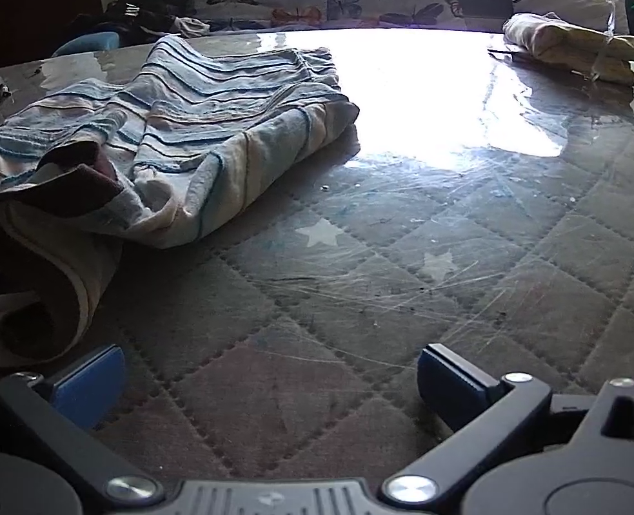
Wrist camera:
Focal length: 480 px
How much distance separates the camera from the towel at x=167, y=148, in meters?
Approximately 0.308 m
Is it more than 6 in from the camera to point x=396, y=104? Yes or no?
Yes
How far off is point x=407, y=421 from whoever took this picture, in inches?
Approximately 5.9 in
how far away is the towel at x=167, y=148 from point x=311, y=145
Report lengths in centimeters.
Approximately 10.0 cm
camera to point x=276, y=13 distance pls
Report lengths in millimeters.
Approximately 1780 mm
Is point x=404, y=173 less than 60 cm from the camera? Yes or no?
Yes
